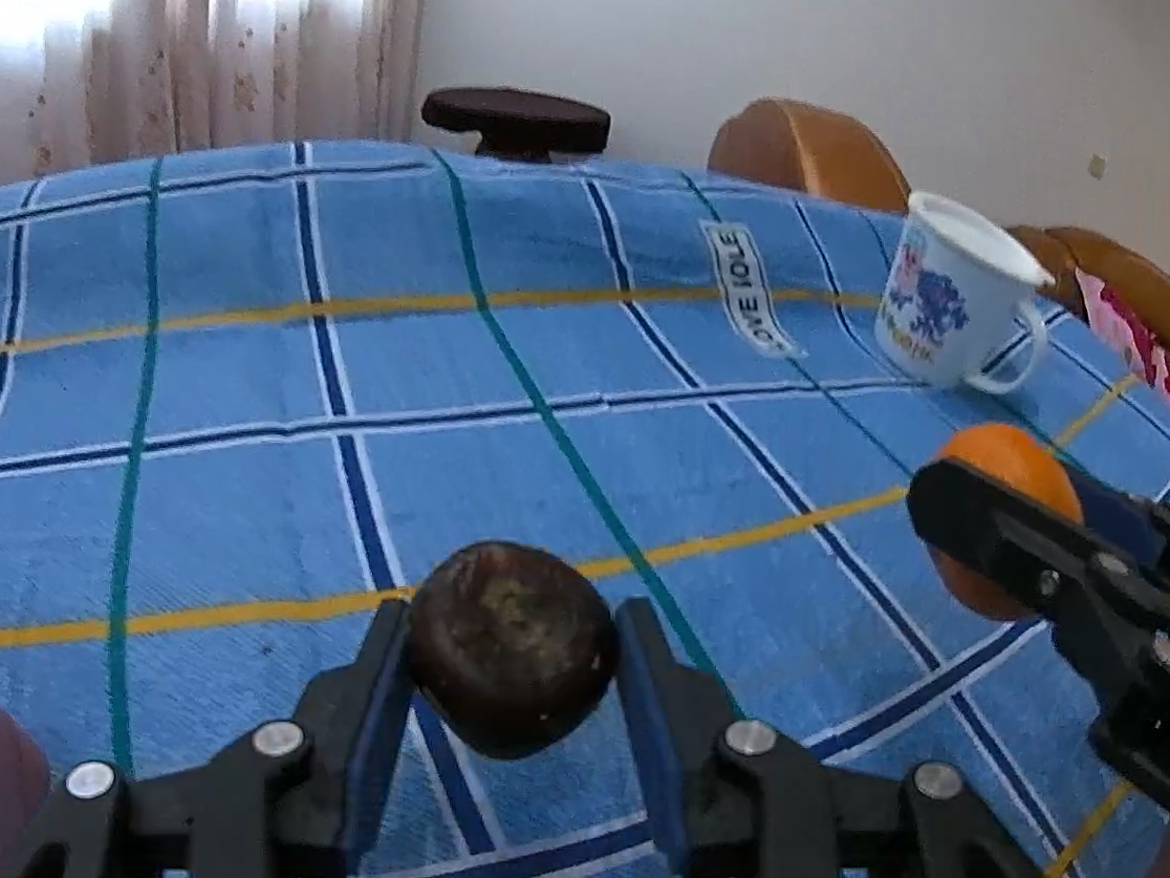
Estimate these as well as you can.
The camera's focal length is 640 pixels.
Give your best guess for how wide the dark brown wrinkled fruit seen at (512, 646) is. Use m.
The dark brown wrinkled fruit seen at (512, 646): about 0.036 m.
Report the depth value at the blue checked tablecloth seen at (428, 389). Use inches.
Close to 9.8 in.
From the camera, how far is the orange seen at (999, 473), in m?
Roughly 0.108 m from the viewpoint.
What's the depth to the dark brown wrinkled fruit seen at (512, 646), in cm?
10.3 cm, roughly.
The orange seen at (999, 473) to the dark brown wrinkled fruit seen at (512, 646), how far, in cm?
Estimated: 10.7 cm.
